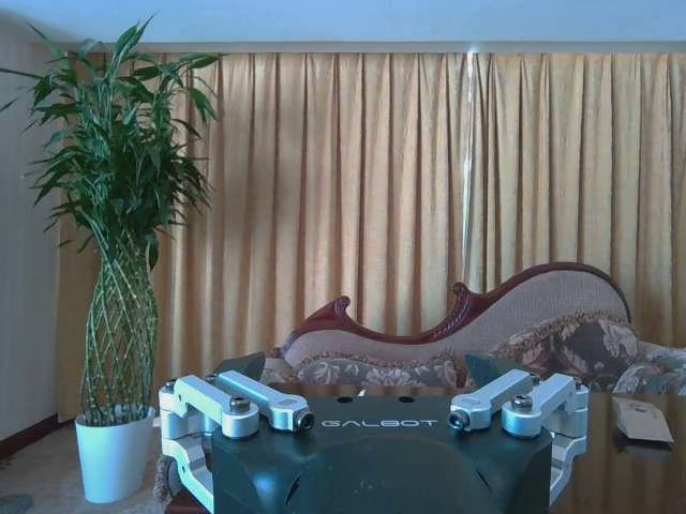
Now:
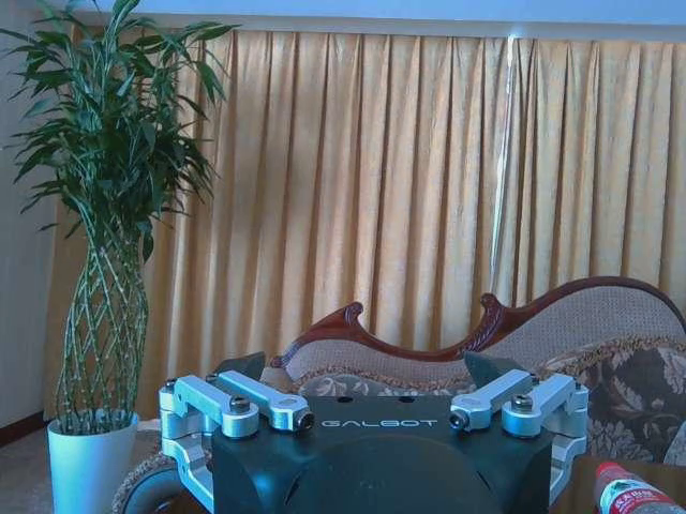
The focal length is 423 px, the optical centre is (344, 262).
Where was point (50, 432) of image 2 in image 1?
[78, 425]
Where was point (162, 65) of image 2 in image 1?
[159, 93]
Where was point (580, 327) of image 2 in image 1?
[537, 306]
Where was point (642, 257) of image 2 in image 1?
[594, 243]
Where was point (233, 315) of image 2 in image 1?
[231, 315]
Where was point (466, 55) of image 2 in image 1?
[431, 69]
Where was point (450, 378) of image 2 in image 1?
[428, 357]
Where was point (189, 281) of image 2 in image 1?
[188, 285]
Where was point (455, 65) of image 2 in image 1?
[421, 79]
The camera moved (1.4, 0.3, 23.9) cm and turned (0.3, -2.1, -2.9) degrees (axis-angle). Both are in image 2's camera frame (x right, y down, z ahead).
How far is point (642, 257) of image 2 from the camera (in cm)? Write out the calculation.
In image 1: (594, 243)
Lens distortion: small
Without the rotation = (594, 243) rotated by (-0.3, 2.1, 2.9) degrees = (616, 258)
Disparity in x = 616 − 642 = -26 px
Pixels from centre = 616 − 344 = 272 px
Depth = (focal length × move right − pixels from centre × move ahead) / disparity = (423 × 1.4 − 272 × 23.9) / (-26) = (592.2 − 6500.8) / (-26) = -5908.6 / (-26) = 227.3 cm
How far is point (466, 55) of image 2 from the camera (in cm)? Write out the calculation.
In image 1: (431, 69)
Lens distortion: small
Without the rotation = (431, 69) rotated by (-0.3, 2.1, 2.9) degrees = (457, 75)
Disparity in y = 75 − 55 = 20 px
Pixels from centre = 75 − 262 = -187 px
Depth = (focal length × move down − pixels from centre × move ahead) / disparity = (423 × 0.3 − (-187) × 23.9) / 20 = (126.9 − (-4469.3)) / 20 = 4596.2 / 20 = 229.8 cm
